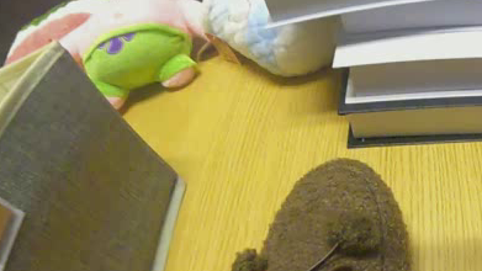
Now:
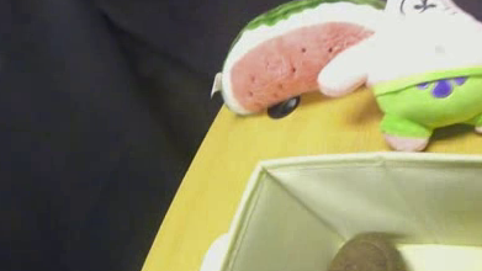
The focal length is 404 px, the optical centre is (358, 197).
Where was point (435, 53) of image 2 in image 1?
[115, 18]
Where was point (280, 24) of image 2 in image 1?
[40, 22]
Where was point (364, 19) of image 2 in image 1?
[91, 7]
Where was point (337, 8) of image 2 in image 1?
[78, 3]
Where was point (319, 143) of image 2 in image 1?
hidden
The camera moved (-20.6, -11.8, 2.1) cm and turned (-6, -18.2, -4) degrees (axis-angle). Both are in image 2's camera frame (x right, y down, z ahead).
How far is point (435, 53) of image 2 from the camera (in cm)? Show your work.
In image 1: (115, 18)
Lens distortion: too large to triangulate
Depth ≈ 35.5 cm
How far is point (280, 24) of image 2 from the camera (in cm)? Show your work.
In image 1: (40, 22)
Lens distortion: too large to triangulate
Depth ≈ 47.6 cm
